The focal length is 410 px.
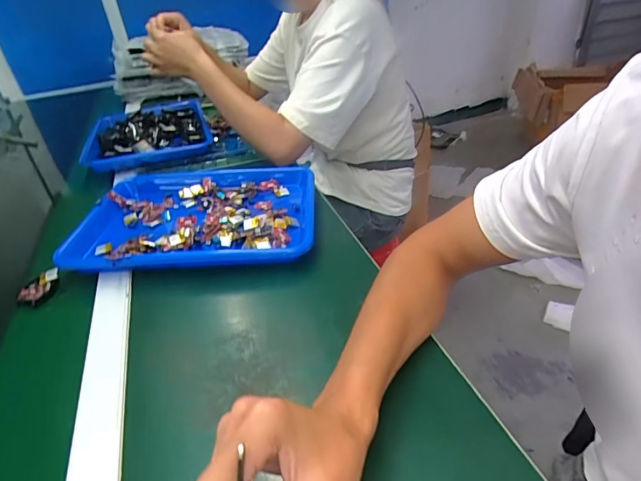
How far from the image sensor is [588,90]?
1.865m

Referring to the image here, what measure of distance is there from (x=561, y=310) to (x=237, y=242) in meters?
1.146

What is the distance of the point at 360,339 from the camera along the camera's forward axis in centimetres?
36.0

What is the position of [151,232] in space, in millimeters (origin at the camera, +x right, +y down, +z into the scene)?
(-245, -12, 601)

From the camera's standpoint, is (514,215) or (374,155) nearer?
(514,215)

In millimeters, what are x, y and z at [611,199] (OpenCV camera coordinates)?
(187, -26, 267)

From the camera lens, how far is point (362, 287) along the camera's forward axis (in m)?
0.492

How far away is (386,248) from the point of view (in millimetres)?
1079

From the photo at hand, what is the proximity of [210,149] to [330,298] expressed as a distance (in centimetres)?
50.3

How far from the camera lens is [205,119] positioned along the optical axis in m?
0.934

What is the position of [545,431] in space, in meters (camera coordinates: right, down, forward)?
(0.561, 0.475, 1.031)

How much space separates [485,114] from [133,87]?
217.3 centimetres

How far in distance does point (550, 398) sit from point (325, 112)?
3.175 feet

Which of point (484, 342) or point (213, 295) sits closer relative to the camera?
point (213, 295)

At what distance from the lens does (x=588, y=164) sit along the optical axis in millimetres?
271

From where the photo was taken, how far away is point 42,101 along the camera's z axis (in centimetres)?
162.4

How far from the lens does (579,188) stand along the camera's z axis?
0.279 m

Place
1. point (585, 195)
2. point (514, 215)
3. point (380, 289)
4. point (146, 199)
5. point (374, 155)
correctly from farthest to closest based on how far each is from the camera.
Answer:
point (374, 155) > point (146, 199) > point (380, 289) > point (514, 215) > point (585, 195)

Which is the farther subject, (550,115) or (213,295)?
(550,115)

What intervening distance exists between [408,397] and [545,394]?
0.971 m

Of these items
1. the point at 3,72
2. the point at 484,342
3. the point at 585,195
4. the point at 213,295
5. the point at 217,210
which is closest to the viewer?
the point at 585,195

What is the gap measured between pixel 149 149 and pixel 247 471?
0.715 m

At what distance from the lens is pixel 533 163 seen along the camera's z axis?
322 millimetres
